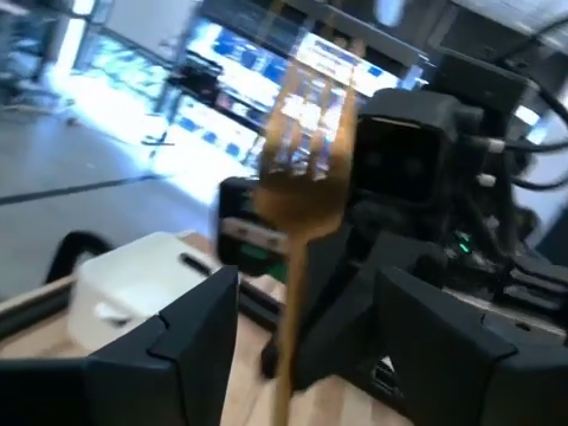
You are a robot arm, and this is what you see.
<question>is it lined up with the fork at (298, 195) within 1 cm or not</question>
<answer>No</answer>
